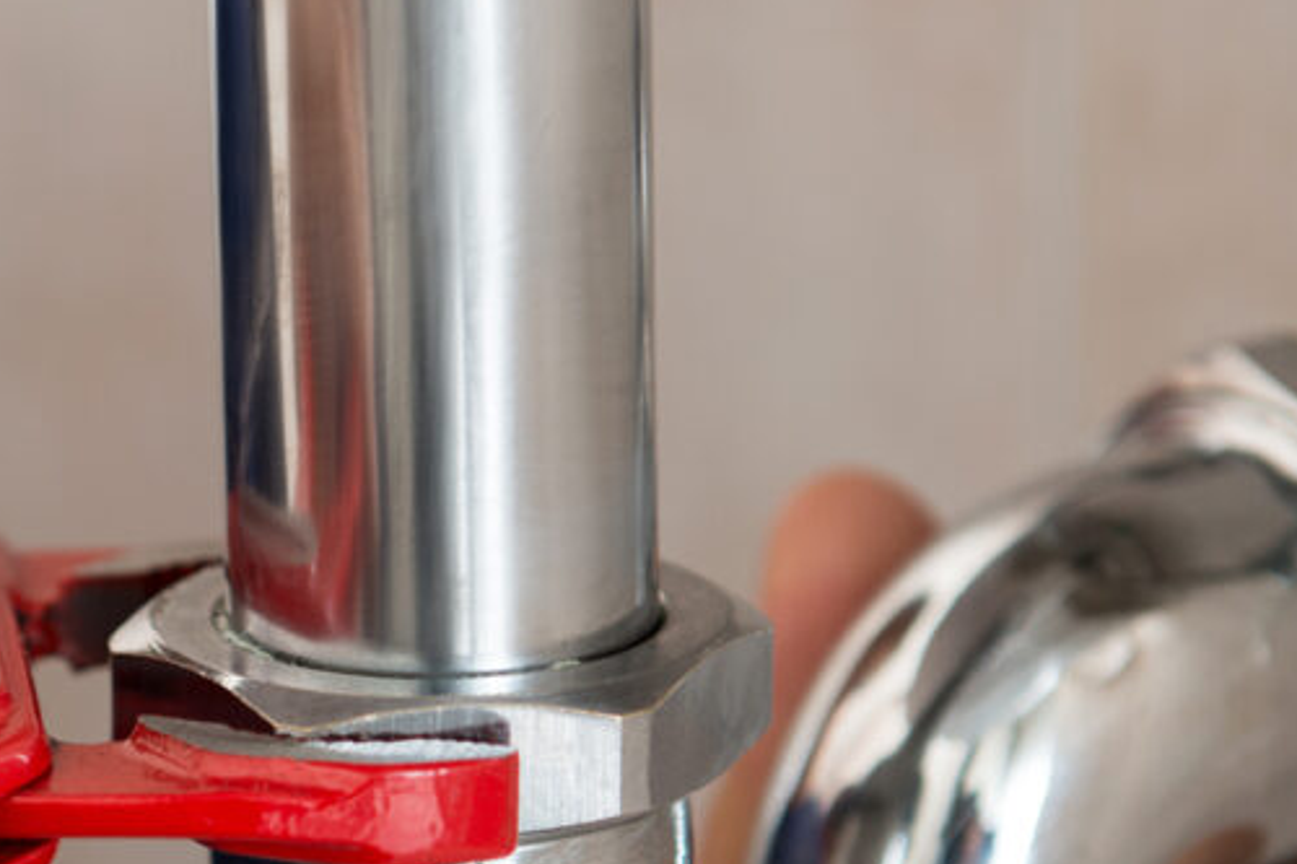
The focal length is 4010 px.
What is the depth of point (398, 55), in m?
0.266
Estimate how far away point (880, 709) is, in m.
0.328
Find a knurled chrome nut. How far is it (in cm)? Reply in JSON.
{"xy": [543, 709], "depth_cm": 27.3}
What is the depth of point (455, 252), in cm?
27.0
